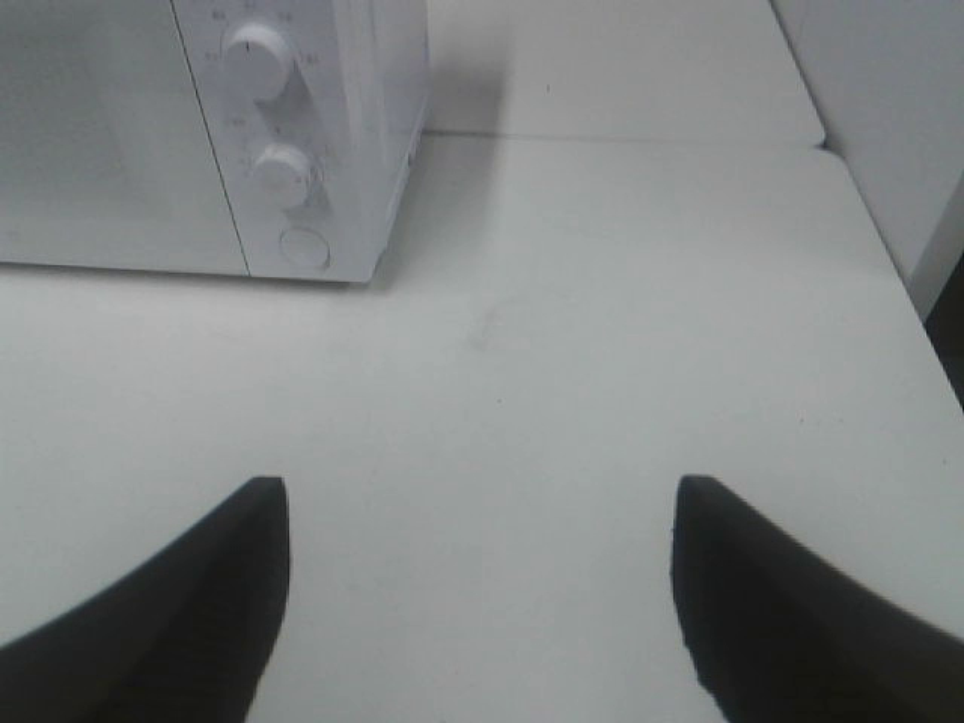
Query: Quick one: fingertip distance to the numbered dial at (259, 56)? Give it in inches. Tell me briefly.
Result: Around 14.8 inches, I'd say.
